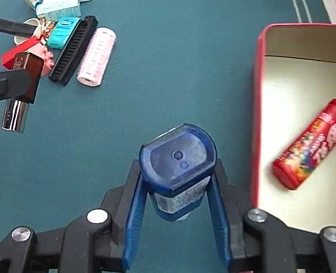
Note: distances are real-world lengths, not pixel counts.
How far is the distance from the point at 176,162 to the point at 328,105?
182 millimetres

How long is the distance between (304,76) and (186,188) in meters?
0.210

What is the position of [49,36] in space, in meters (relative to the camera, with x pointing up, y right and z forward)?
(0.135, -0.169, 0.315)

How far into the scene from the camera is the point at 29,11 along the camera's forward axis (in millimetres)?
365

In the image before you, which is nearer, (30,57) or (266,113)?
(30,57)

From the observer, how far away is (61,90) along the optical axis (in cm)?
29.6

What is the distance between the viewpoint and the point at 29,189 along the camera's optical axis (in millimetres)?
266

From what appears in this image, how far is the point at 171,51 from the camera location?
280 mm

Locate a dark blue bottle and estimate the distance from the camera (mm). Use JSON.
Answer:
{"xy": [179, 164], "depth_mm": 93}

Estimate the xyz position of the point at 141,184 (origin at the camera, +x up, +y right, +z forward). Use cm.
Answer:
(-1.9, -1.0, 9.9)

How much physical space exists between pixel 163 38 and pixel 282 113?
0.524ft

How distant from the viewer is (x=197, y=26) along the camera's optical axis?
283 mm

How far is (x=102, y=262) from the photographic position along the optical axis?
69 millimetres

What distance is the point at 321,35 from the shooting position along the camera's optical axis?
200 millimetres

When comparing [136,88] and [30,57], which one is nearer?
[30,57]

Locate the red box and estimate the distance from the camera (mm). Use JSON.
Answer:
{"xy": [258, 109], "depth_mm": 187}

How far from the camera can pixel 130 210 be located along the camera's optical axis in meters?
0.084

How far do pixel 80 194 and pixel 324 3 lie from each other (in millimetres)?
375

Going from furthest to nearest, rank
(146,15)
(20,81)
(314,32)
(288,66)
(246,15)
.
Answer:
(146,15) → (246,15) → (288,66) → (314,32) → (20,81)

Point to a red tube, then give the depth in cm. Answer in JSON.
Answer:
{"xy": [313, 145], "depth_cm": 18.9}
